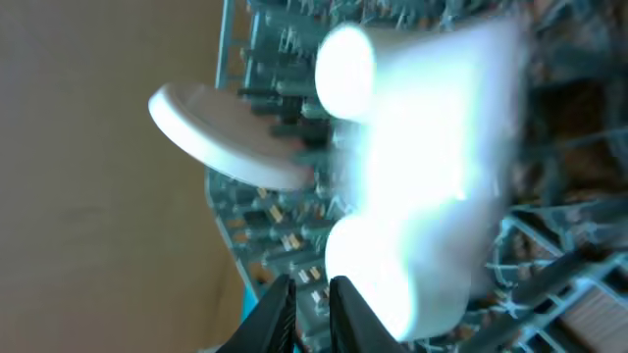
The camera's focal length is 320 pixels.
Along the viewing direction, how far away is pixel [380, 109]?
19.4 cm
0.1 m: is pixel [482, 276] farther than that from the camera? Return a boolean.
true
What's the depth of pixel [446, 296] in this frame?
21.9 cm
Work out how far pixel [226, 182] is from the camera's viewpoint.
55.2 cm
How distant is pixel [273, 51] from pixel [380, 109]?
29.2 cm
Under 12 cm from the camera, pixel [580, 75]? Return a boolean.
false
